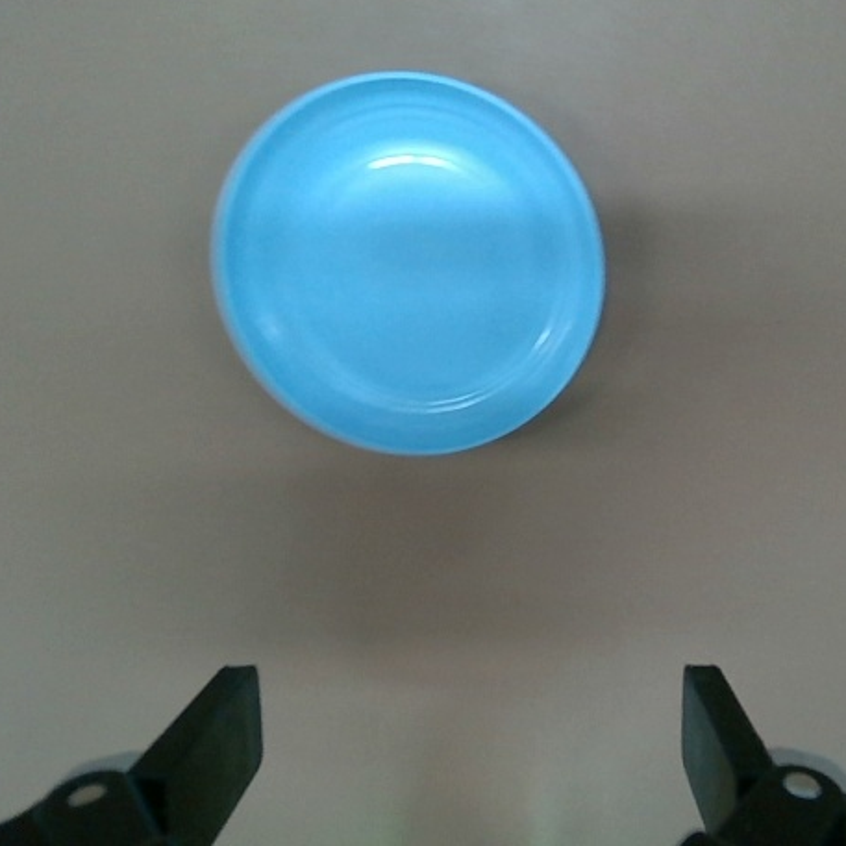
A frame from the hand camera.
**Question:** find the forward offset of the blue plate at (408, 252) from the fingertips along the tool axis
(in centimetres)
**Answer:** Roughly 22.9 centimetres.

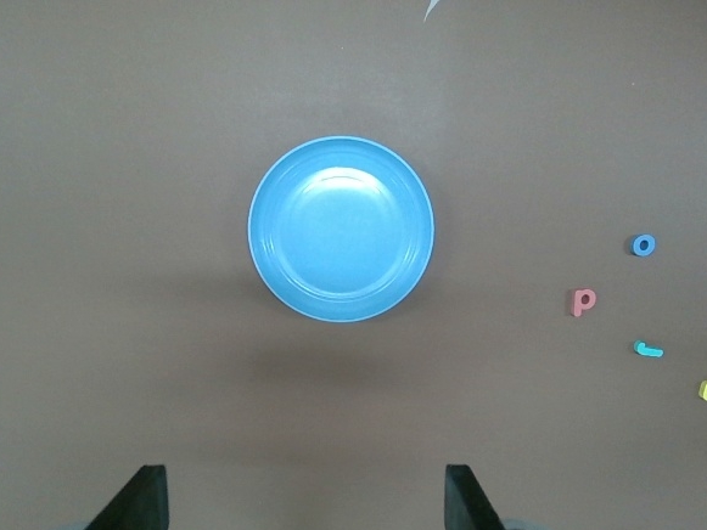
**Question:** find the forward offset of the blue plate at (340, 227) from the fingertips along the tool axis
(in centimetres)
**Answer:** Roughly 36.6 centimetres.

